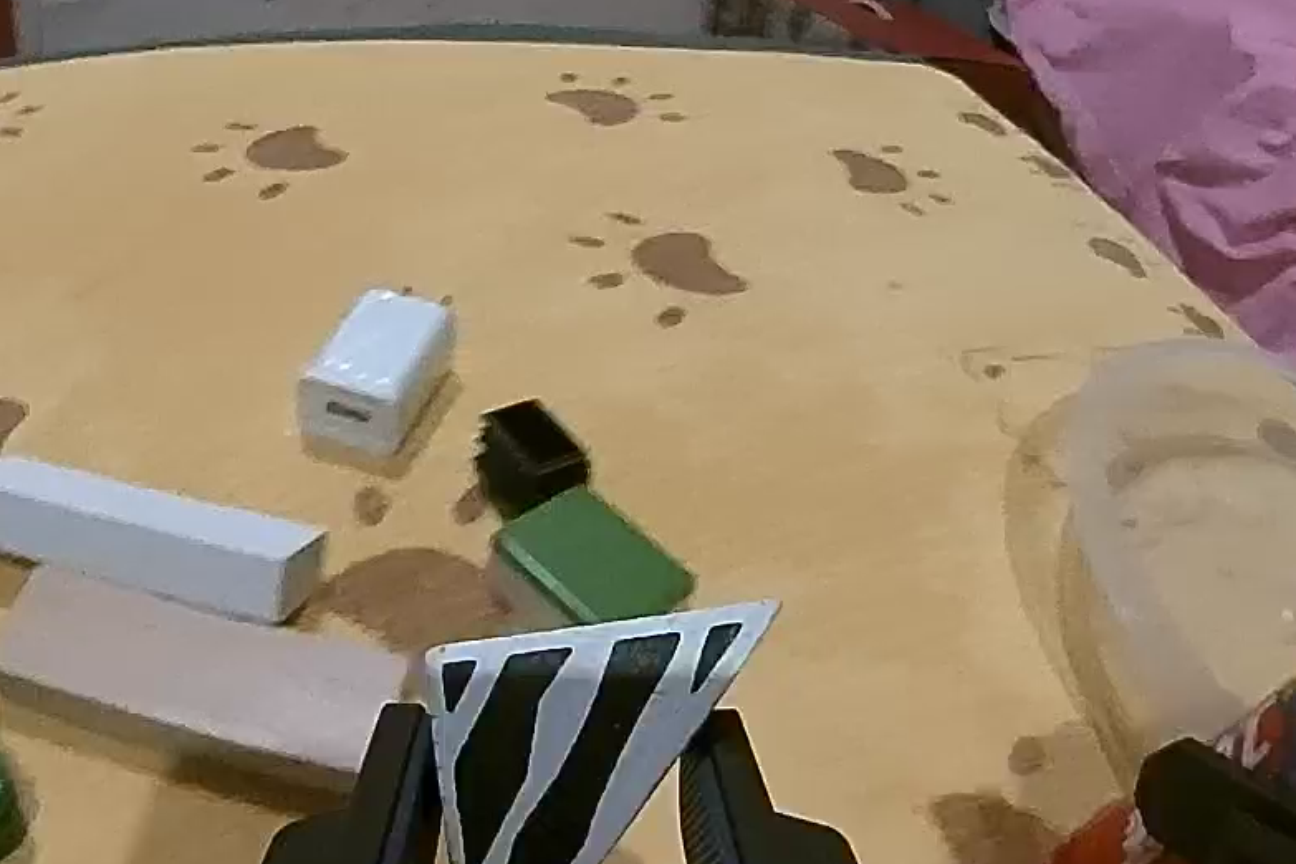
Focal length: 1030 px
If the photo were rotated 90 degrees clockwise, which would be further left: the white bar or the pale wooden block @ x=186, y=674?
A. the pale wooden block
B. the white bar

A.

If this image were rotated a full 360 degrees, on which side of the white bar would the green-topped block @ x=591, y=560 be, right or left?
A. left
B. right

B.

So that the arms' paths don't cross, which object should the left-hand arm in the image handle, the white charger or the white bar?
A. the white bar
B. the white charger

A.

Suppose the pale wooden block @ x=186, y=674 is moved to where the black-and-white striped triangle now sits. Which way does it go in the image, right or left?
A. right
B. left

A.

Would the green-topped block @ x=591, y=560 take up less of the picture if it were relocated to the black-and-white striped triangle's position?
A. yes
B. no

B.

If the white charger and the green-topped block @ x=591, y=560 traded places, would the green-topped block @ x=591, y=560 then be on the left or right of the white charger in the photo?
A. right
B. left

B.

